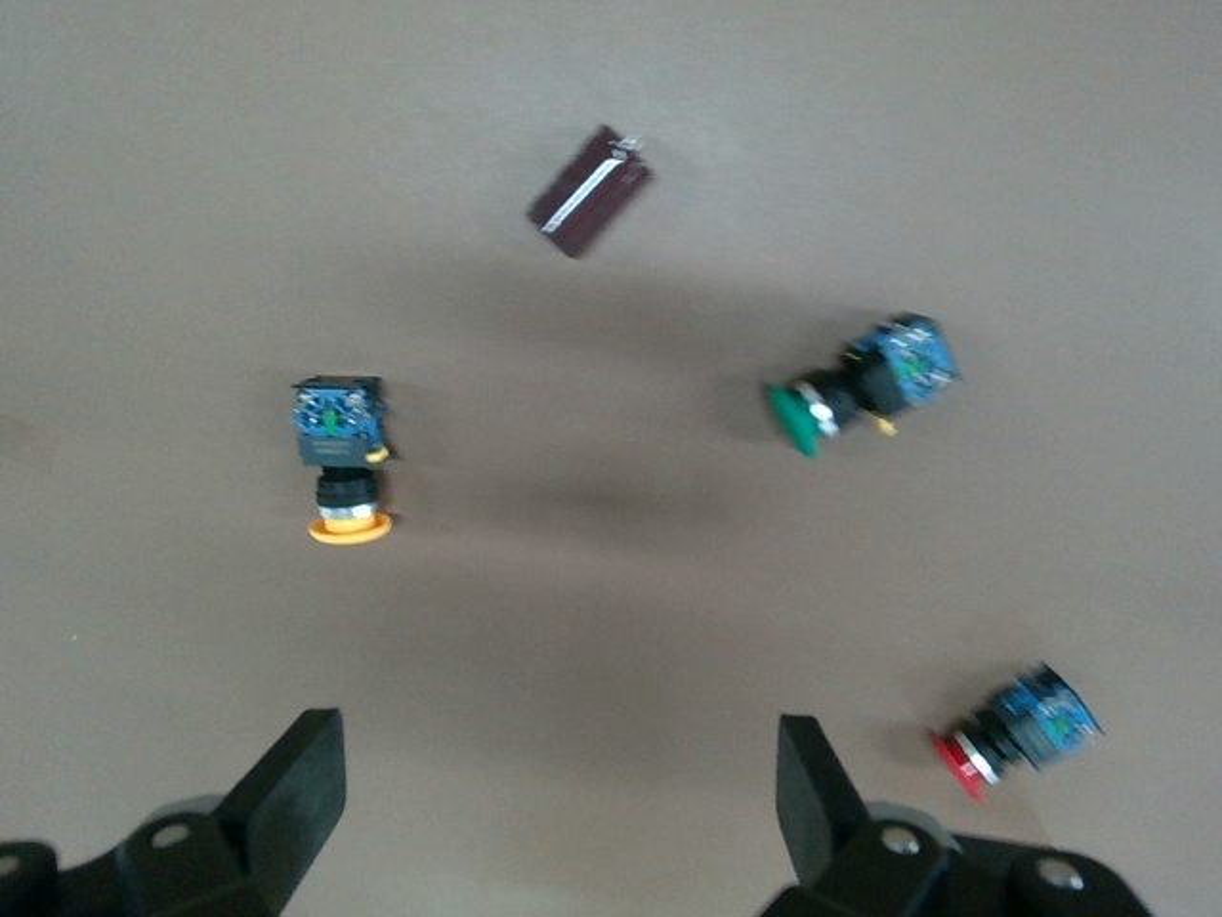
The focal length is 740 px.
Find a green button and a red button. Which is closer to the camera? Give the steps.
Green button: at (860, 383), depth ≈ 33.6 cm
Red button: at (1012, 726), depth ≈ 39.4 cm
Compare the depths: 33.6 < 39.4
Closer: green button
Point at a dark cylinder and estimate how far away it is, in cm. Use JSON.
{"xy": [589, 191], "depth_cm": 31.2}
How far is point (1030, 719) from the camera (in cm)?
39.0
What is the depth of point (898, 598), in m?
0.40
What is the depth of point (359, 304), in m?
0.35
